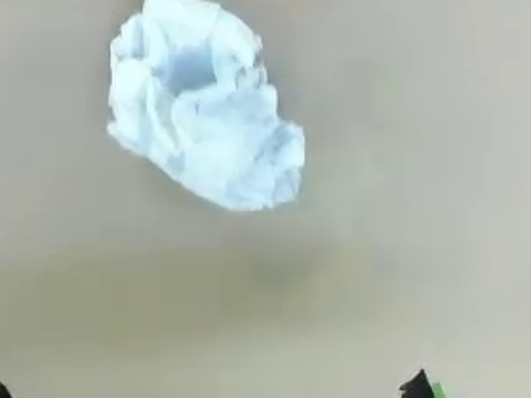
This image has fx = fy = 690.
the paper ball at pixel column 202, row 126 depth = 173 mm.
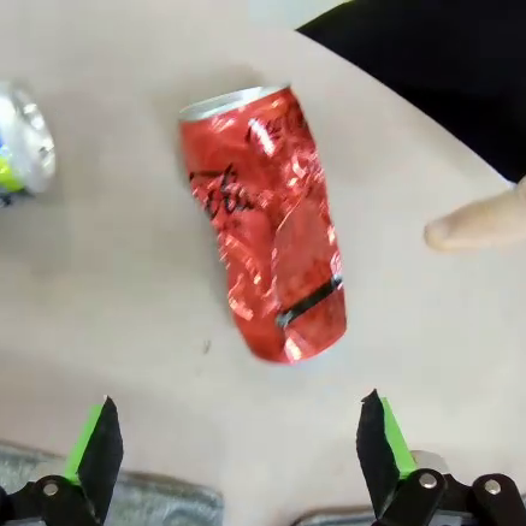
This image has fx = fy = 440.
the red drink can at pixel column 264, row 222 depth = 180 mm.
